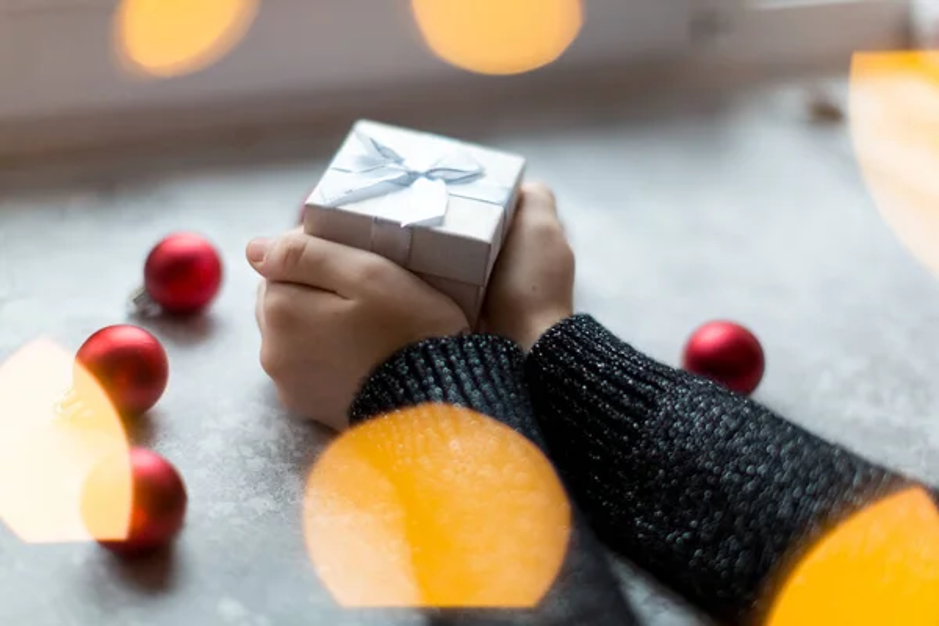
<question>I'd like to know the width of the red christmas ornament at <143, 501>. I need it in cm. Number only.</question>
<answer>4.5</answer>
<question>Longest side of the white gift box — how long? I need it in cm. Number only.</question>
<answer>8.7</answer>
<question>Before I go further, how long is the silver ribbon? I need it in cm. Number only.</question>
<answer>8.6</answer>
